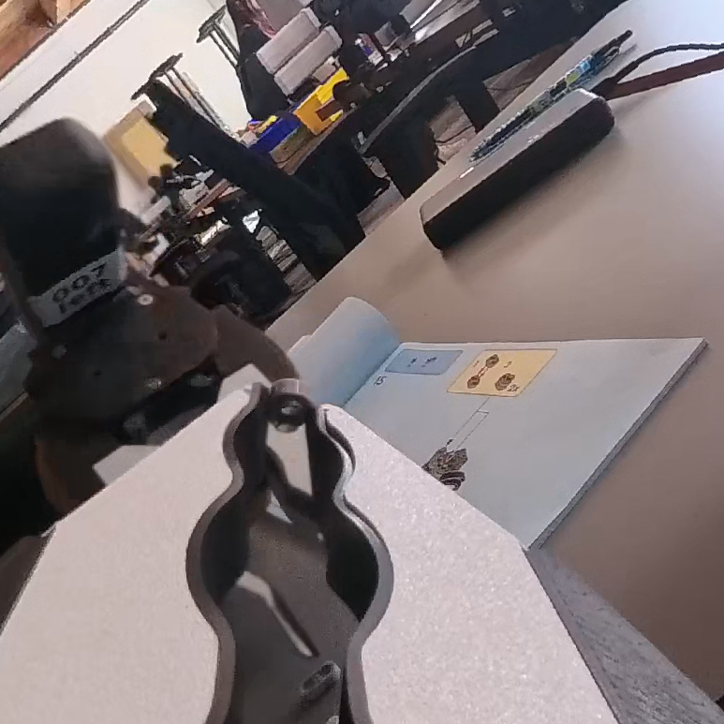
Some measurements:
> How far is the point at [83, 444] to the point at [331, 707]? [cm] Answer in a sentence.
The point at [83, 444] and the point at [331, 707] sit about 12.8 centimeters from each other.
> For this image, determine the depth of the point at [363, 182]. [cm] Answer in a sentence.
The estimated depth of the point at [363, 182] from the camera is 359.0 centimeters.
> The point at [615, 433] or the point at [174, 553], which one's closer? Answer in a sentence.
The point at [174, 553] and the point at [615, 433] differ in depth, and the closer of them is the point at [174, 553].
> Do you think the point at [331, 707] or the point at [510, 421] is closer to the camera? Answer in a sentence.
Between the point at [331, 707] and the point at [510, 421], the one closer to the camera is the point at [331, 707].
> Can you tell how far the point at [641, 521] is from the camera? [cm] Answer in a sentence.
The point at [641, 521] lies at roughly 22.2 centimeters from the camera.
